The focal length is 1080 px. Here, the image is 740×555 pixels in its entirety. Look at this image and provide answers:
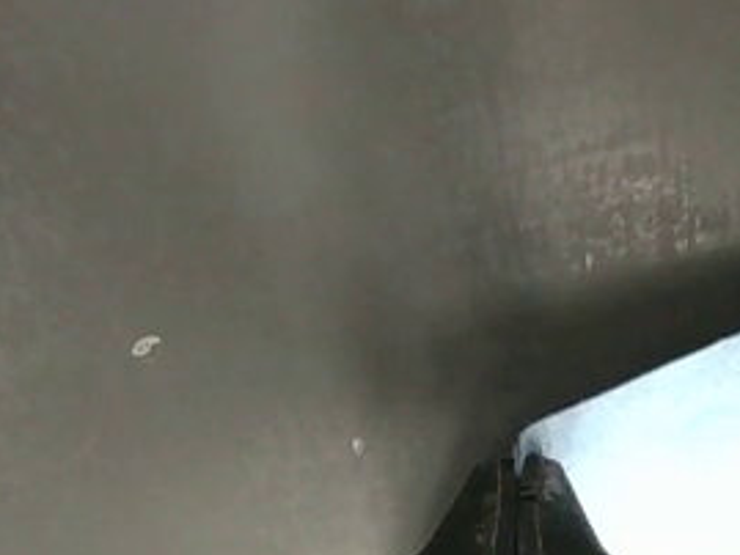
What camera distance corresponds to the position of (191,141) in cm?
14.0

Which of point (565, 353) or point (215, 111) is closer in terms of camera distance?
point (215, 111)

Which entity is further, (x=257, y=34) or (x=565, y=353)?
(x=565, y=353)

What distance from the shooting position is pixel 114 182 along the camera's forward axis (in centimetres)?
14.0

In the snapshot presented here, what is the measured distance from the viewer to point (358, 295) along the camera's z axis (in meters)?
0.152

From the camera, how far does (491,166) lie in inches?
5.81

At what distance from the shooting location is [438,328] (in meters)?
0.157

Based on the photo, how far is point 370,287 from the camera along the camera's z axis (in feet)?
0.499

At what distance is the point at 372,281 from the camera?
152 millimetres

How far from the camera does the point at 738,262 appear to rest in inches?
6.32

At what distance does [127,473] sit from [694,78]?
3.85 inches

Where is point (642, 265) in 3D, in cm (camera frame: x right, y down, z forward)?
(4.1, -0.2, 15.8)

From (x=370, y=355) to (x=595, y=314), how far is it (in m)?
0.035

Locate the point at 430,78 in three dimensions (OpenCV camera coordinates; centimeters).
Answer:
(0.8, -2.6, 14.1)

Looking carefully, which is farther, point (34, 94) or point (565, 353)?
point (565, 353)

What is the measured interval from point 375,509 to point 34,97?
0.077m

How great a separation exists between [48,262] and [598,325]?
3.06 inches

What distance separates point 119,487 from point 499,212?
0.067 metres

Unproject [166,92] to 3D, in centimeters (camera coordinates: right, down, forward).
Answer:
(-2.4, -2.2, 13.7)

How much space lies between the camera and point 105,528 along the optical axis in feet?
0.527
